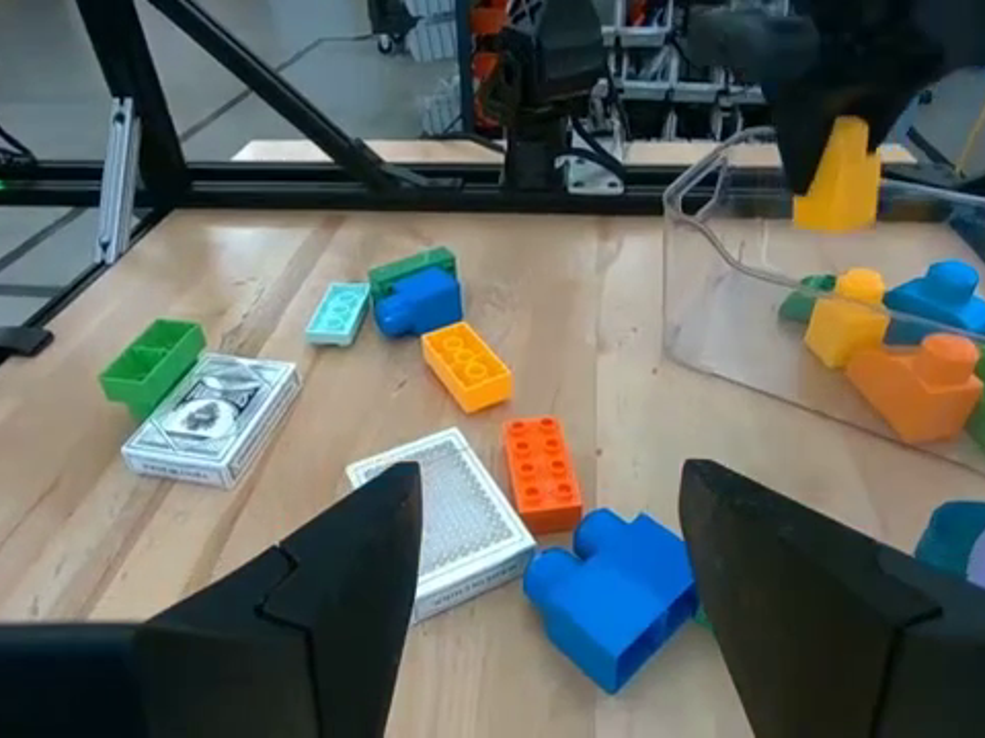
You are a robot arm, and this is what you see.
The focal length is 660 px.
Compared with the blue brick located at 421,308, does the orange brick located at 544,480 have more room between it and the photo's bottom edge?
No
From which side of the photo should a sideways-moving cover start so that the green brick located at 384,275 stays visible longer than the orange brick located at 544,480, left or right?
Right
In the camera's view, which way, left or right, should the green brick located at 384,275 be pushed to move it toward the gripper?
Right
